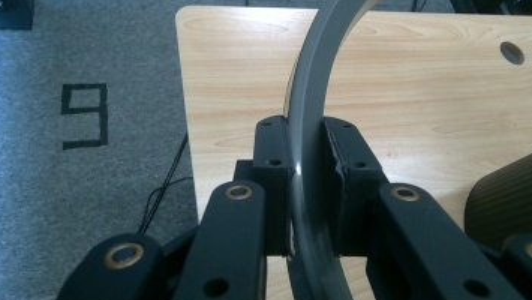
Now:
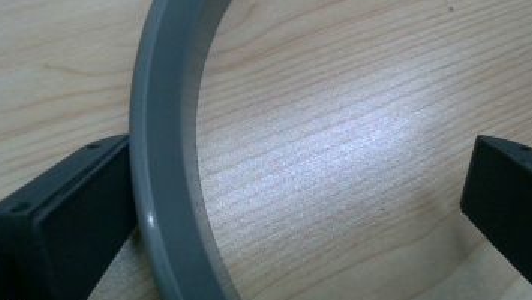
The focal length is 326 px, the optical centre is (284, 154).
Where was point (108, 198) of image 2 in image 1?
on the gripper
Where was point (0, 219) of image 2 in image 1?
on the gripper
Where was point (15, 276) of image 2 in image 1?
on the gripper
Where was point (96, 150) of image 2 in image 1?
on the gripper
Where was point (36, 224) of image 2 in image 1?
on the gripper
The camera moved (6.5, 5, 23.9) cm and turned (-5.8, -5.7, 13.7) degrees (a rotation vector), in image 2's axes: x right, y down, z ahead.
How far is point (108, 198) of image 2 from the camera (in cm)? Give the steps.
Match in image 1: it moves with the camera, so can't triangulate
Depth ≈ 7.1 cm
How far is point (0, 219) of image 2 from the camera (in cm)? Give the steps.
Match in image 1: it moves with the camera, so can't triangulate
Depth ≈ 5.2 cm
